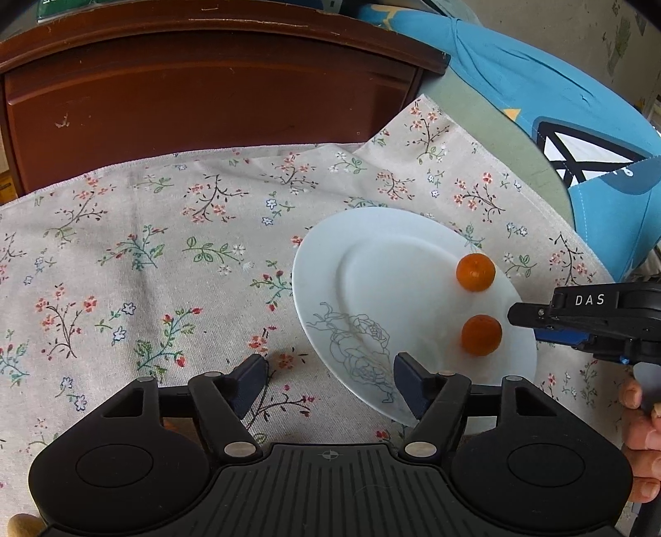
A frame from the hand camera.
Which one is more distant from the lens: point (x=369, y=46) or point (x=431, y=346)?
1. point (x=369, y=46)
2. point (x=431, y=346)
Answer: 1.
Out of point (x=361, y=95) and point (x=105, y=344), which is closer in?
1. point (x=105, y=344)
2. point (x=361, y=95)
Answer: 1.
Point (x=480, y=54) is how far from the camera?
1. 1101 mm
2. 239 mm
3. 2361 mm
4. 513 mm
Answer: 2.
What is the depth value of point (x=517, y=357)?
1. 195 mm
2. 96 mm
Answer: 1.
Where along the depth axis is point (x=550, y=318), counting from the camera?
1. 161 mm
2. 449 mm
3. 269 mm
Answer: 1.
From point (x=517, y=357), how far is point (x=361, y=95)?
1. 106 mm
2. 301 mm
3. 179 mm
Answer: 2.
Distance of point (x=480, y=54) relative to point (x=550, y=318)?
1. 67 mm
2. 596 mm
3. 139 mm
4. 288 mm
Answer: 4.
